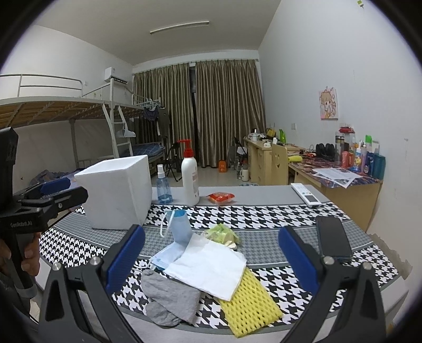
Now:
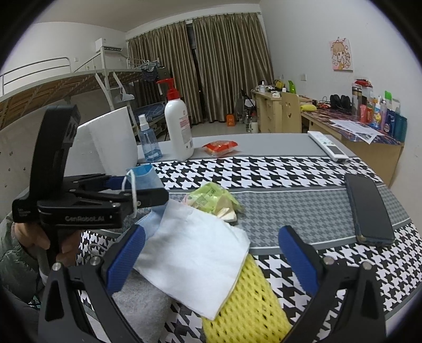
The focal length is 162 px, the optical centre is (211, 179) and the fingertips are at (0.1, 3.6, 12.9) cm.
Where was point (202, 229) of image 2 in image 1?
[215, 252]
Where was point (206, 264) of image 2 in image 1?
[220, 271]
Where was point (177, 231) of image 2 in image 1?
[199, 254]
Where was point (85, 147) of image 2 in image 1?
[121, 187]
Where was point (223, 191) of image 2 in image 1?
[229, 230]
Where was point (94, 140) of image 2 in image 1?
[129, 182]
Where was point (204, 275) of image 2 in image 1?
[220, 277]
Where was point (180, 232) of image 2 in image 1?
[201, 254]
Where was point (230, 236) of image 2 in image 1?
[234, 256]
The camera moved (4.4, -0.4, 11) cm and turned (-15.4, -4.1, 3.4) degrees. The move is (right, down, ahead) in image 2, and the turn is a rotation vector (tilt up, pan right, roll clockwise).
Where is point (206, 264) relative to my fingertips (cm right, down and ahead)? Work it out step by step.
Same point in image 1: (220, 271)
Lens distortion: too large to triangulate
Depth ≈ 13.8 cm
Right of the camera ≈ -0.4 cm
Down from the camera ≈ 7.9 cm
Offset = (right, down, depth) - fingertips = (-0.4, 7.9, 13.8) - (0.1, 3.6, 12.9) = (-0.5, 4.3, 0.9) cm
Between the fingers? no
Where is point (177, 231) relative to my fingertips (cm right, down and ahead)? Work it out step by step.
Same point in image 1: (199, 254)
Lens distortion: small
Corrected for the turn = (199, 254) rotated by (15.4, 4.1, -3.4) degrees = (214, 206)
Shift in x = 214 - 177 = 37 px
Pixels from centre = 214 - 211 = 3 px
Depth = (focal length × move right - pixels from centre × move ahead) / shift = (162 × 4.4 - 3 × 11) / 37 = (712.8 - 33) / 37 = 679.8 / 37 = 18.4 cm
Right of the camera ≈ -4.0 cm
Down from the camera ≈ 6.2 cm
Offset = (right, down, depth) - fingertips = (-4.0, 6.2, 18.4) - (0.1, 3.6, 12.9) = (-4.1, 2.6, 5.5) cm
Between the fingers? no
